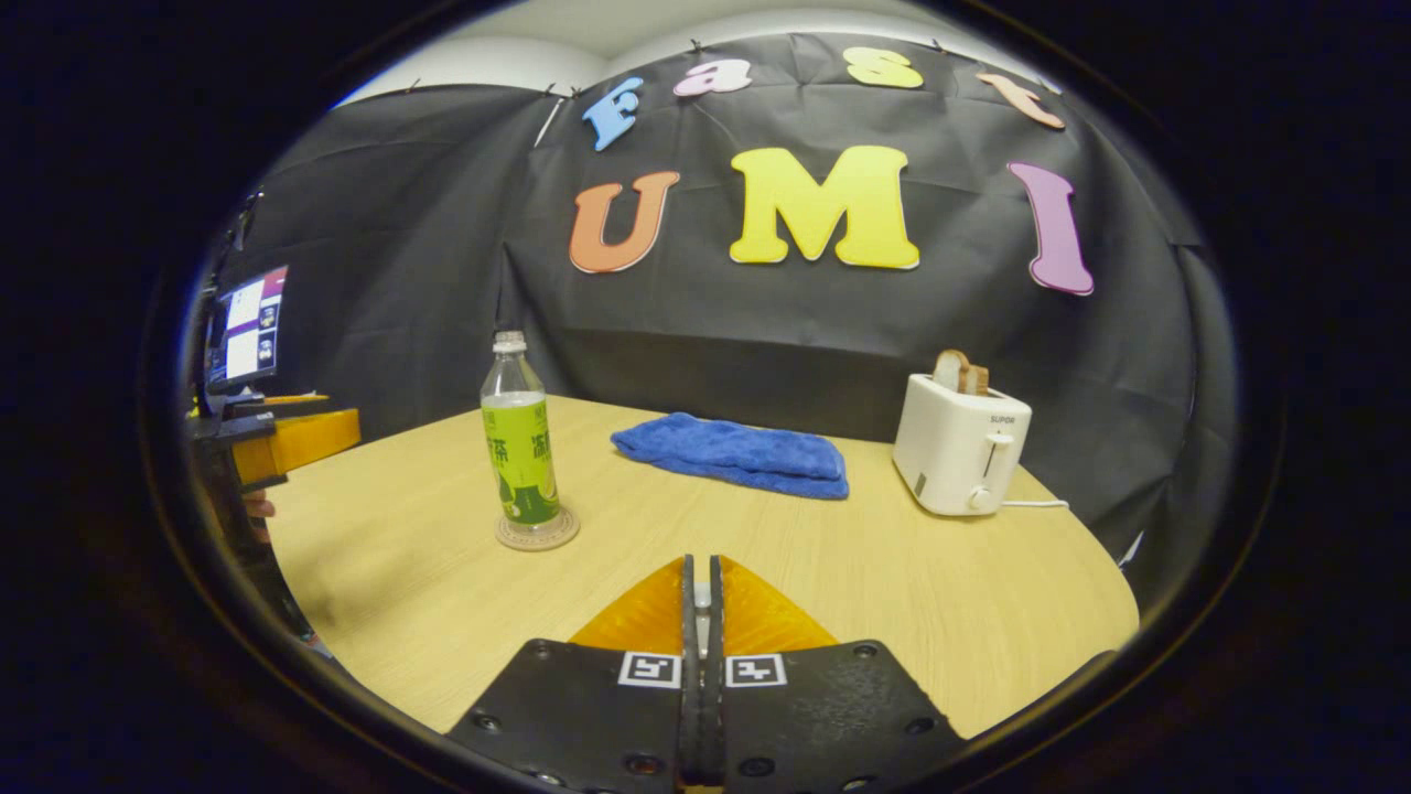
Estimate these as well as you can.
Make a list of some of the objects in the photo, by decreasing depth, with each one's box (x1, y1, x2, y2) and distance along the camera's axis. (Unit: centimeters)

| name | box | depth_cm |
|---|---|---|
| orange letter | [569, 171, 680, 273] | 76.5 |
| yellow letter | [730, 146, 919, 269] | 47.6 |
| blue towel | [611, 412, 849, 500] | 46.9 |
| white toaster | [893, 374, 1032, 515] | 32.4 |
| round coaster | [496, 507, 580, 551] | 32.0 |
| green tea bottle | [481, 331, 578, 550] | 27.2 |

